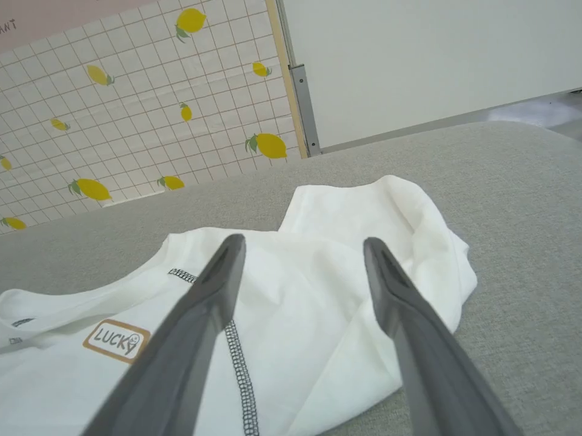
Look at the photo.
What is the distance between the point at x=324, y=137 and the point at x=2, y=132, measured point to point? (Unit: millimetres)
978 mm
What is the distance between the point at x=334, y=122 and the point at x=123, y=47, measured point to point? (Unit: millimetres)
657 mm
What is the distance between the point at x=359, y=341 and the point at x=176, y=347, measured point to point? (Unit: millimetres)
117 mm
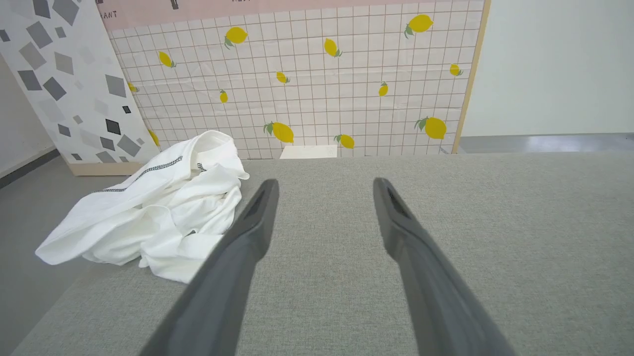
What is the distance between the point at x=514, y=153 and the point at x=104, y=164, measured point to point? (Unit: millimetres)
1569 mm
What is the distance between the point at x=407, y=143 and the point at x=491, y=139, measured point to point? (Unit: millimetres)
468 mm
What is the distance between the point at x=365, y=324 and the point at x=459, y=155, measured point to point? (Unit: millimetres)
355 mm
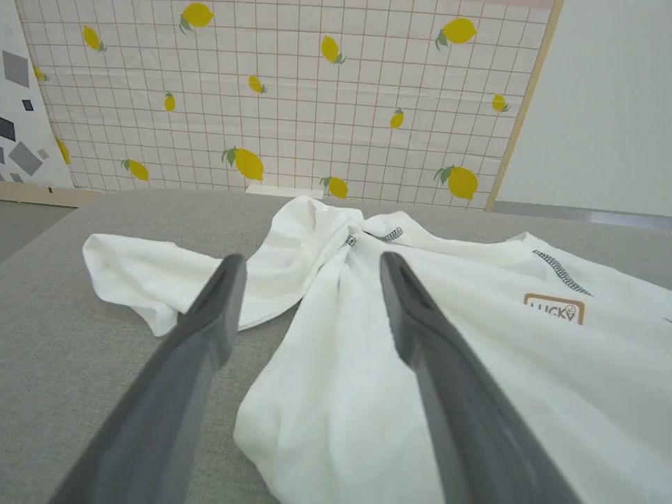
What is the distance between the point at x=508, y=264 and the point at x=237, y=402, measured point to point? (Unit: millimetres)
259 mm
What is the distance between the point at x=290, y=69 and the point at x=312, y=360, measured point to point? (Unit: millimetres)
776 mm
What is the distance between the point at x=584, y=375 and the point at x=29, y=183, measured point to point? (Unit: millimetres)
1417 mm
